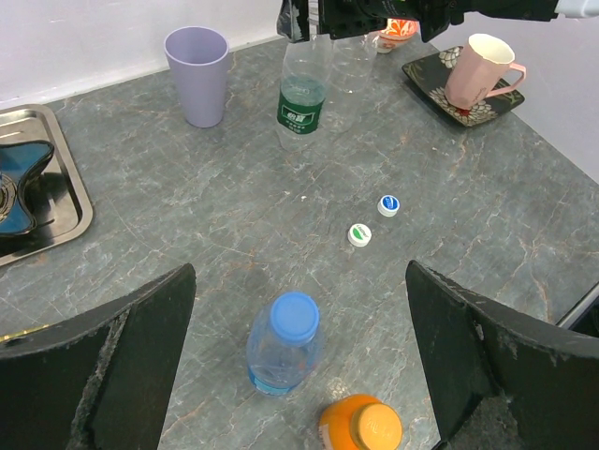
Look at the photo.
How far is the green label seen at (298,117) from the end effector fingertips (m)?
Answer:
0.409
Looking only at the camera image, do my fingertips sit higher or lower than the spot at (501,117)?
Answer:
lower
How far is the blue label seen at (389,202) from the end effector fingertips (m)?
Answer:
0.429
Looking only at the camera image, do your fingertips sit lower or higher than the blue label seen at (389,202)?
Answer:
lower
